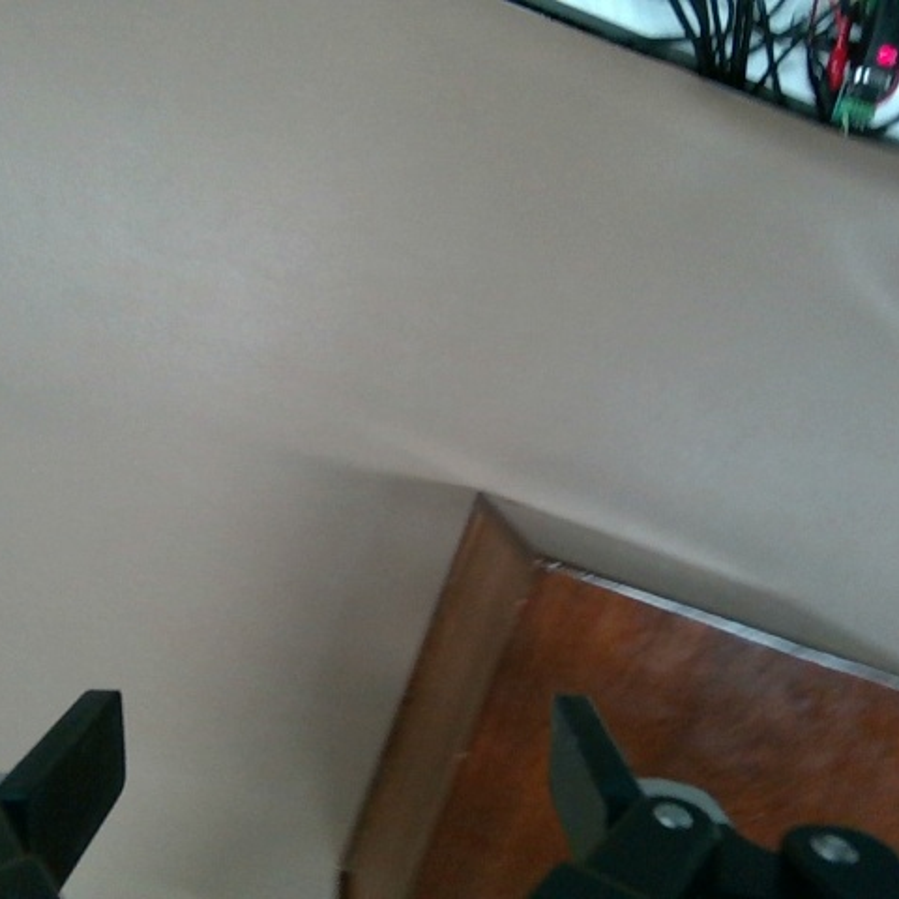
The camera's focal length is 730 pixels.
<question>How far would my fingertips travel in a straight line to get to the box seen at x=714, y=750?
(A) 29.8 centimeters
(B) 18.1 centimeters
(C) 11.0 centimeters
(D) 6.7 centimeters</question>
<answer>(A) 29.8 centimeters</answer>
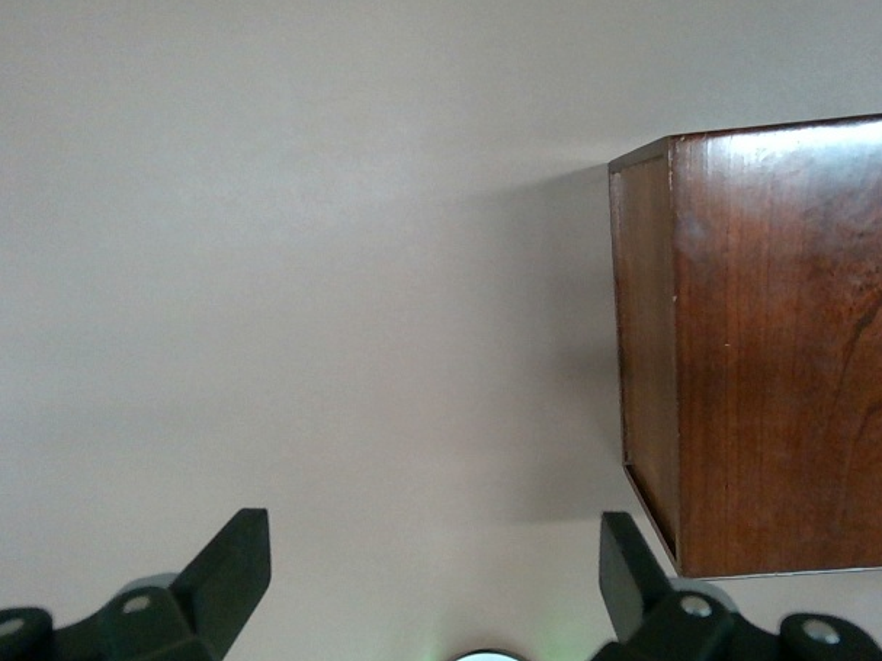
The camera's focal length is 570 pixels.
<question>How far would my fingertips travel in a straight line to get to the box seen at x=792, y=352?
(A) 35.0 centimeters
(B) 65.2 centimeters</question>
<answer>(A) 35.0 centimeters</answer>
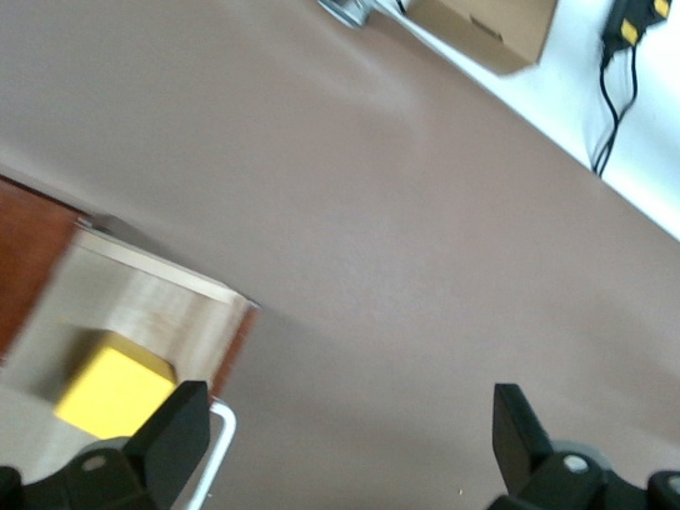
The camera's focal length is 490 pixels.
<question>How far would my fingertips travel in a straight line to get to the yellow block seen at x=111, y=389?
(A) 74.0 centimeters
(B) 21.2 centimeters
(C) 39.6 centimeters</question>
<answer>(B) 21.2 centimeters</answer>
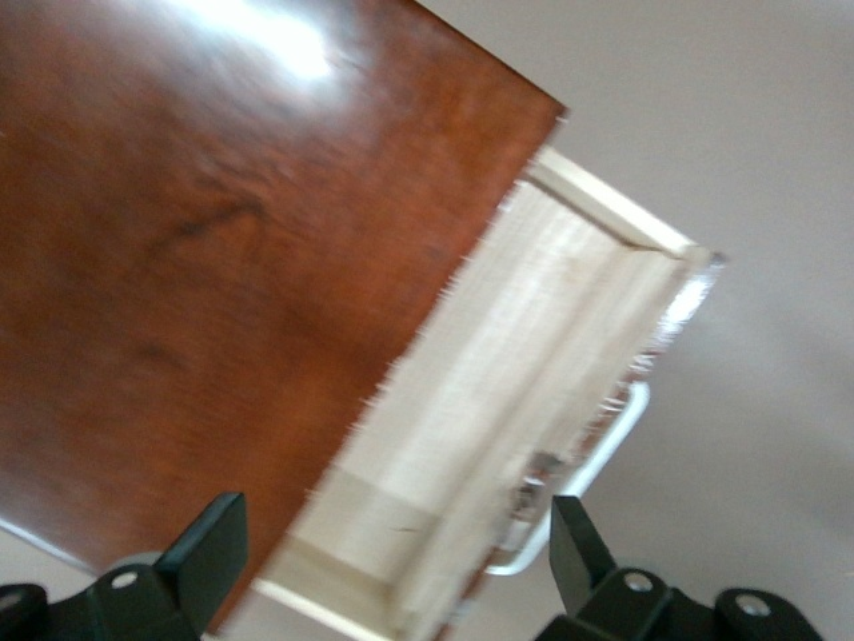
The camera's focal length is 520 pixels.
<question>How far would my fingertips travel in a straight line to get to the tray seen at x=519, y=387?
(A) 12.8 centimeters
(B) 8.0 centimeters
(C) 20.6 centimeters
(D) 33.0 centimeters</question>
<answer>(C) 20.6 centimeters</answer>
